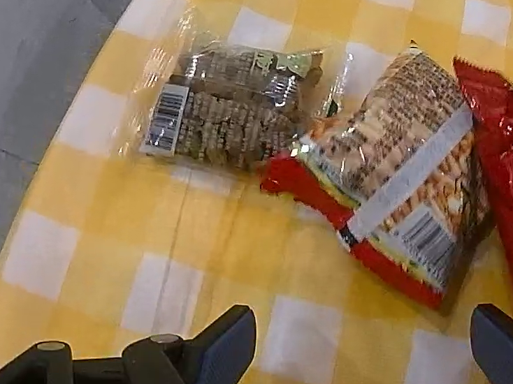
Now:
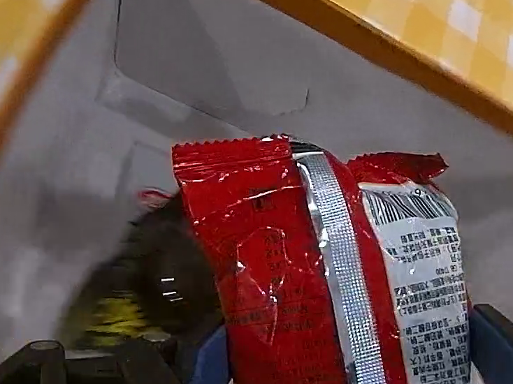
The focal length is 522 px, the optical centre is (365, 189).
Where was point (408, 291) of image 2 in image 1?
out of view
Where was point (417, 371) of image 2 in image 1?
out of view
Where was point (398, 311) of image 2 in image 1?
out of view
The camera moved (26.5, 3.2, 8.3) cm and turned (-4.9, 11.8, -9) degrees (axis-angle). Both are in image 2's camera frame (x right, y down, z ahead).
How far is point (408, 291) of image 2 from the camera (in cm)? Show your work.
Match in image 1: out of view, so can't triangulate
Depth by eye ≈ 11.9 cm
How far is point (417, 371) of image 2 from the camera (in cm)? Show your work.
Match in image 1: out of view, so can't triangulate
Depth by eye ≈ 11.5 cm
